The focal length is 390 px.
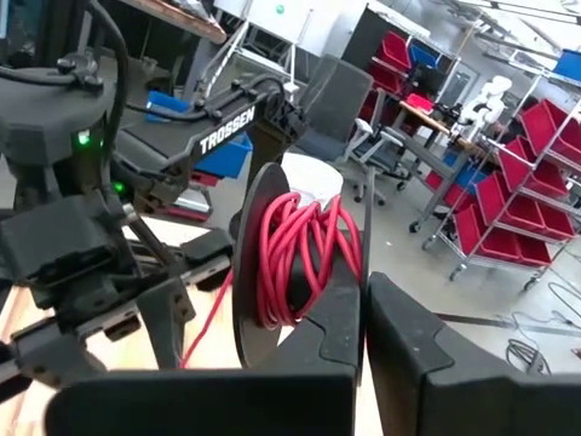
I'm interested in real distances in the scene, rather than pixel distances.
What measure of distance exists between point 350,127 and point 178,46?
1.399m

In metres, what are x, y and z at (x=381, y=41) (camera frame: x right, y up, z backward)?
(1.102, 2.112, -4.601)

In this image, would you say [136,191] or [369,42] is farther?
[369,42]

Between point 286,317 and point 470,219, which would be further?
point 470,219

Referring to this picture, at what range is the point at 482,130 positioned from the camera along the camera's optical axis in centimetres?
331.6

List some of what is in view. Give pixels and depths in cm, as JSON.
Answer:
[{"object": "small spool", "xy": [298, 262], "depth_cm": 11.9}, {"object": "black disc", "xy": [253, 279], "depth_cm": 12.0}]

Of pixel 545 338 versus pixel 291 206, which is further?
pixel 545 338

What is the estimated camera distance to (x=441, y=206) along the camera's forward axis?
374.2 centimetres

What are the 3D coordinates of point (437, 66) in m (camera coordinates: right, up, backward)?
(1.940, 2.000, -4.984)

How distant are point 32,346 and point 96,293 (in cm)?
4.2

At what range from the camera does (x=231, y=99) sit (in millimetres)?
439

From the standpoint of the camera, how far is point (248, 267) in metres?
0.118

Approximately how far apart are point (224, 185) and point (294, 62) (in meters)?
2.747

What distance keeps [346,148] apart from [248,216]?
316.3 cm

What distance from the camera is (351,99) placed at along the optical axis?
3.095 metres

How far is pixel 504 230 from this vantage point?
324.4 centimetres

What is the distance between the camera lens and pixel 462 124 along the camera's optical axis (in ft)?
11.210

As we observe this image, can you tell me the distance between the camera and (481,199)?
319.7cm
